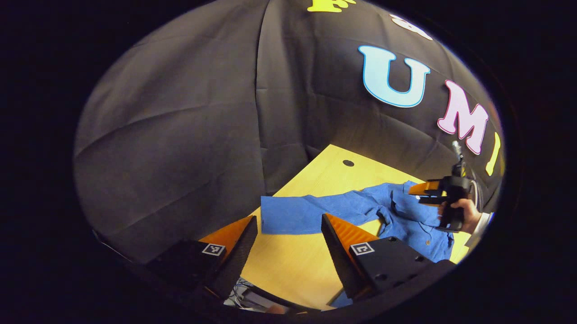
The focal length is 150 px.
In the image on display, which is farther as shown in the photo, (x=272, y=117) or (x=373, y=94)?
(x=272, y=117)

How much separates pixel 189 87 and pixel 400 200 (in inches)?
36.54

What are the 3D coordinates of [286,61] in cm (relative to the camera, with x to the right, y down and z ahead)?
(-0.8, -59.5, 55.1)

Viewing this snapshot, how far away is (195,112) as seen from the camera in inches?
17.60

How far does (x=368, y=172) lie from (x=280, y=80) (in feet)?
2.130

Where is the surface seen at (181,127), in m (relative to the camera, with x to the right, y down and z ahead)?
(-0.408, -0.165, 0.427)

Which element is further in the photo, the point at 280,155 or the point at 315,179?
the point at 280,155

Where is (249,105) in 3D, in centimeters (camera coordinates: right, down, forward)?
(-18.2, -32.7, 61.6)

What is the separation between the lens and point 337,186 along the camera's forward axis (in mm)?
465

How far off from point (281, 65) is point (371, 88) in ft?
1.463

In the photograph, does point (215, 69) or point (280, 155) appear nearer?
point (215, 69)

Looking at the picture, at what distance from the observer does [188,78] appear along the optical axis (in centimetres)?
35.2

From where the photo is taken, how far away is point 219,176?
2.067 ft

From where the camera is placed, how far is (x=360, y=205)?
1.253 ft

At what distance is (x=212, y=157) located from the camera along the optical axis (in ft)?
1.891

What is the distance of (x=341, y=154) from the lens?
0.680m

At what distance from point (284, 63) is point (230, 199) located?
0.864 m

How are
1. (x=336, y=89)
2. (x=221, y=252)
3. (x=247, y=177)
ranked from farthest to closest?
(x=247, y=177), (x=336, y=89), (x=221, y=252)

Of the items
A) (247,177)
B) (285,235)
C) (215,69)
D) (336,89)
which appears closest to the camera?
(285,235)

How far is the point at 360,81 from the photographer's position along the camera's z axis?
18.45 inches

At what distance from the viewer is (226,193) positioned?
0.693 m

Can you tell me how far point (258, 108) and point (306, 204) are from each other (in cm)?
55.7

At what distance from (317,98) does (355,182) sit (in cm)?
49.8
